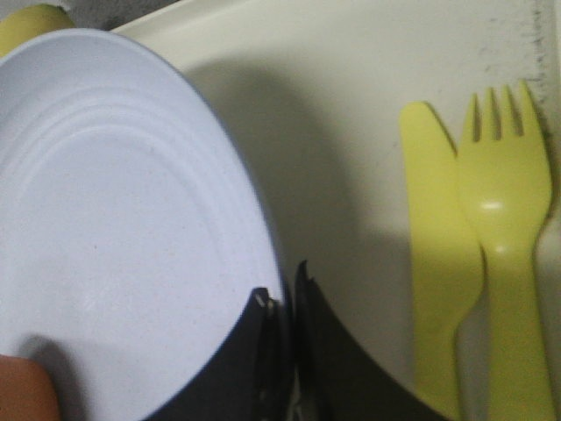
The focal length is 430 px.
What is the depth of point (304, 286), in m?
0.112
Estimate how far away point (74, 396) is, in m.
0.187
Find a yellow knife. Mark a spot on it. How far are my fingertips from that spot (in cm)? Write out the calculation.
Where the fingertips would meet: at (288, 318), depth ≈ 11.7 cm
Yellow knife: at (438, 254), depth ≈ 13.9 cm
Ahead = object depth − fingertip depth = 13.9 − 11.7 = 2.2 cm
Right of the fingertips ≈ 4.9 cm
Down from the fingertips ≈ -1.5 cm
Total distance = √(ahead² + right² + down²) = √(2.2² + 4.9² + (-1.5)²) = 5.6 cm
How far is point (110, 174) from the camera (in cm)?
18.4
